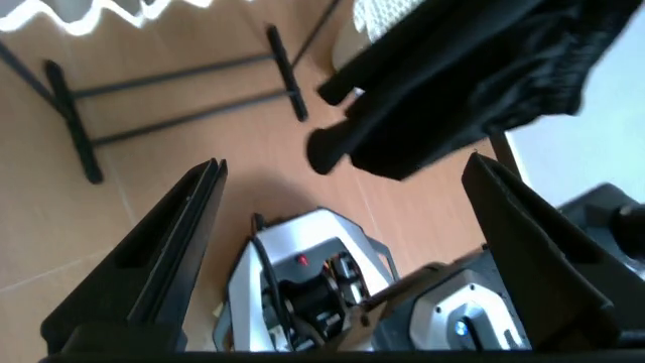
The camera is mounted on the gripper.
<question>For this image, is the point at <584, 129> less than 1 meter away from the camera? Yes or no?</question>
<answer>No</answer>
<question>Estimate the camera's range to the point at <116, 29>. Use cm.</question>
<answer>Approximately 113.3 centimeters</answer>
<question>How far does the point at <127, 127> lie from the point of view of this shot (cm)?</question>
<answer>Approximately 110.9 centimeters</answer>
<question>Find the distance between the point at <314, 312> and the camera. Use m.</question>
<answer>Approximately 1.004 meters</answer>
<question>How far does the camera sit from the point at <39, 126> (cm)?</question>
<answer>Approximately 101.7 centimeters</answer>
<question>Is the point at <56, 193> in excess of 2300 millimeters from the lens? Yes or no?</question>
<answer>No</answer>
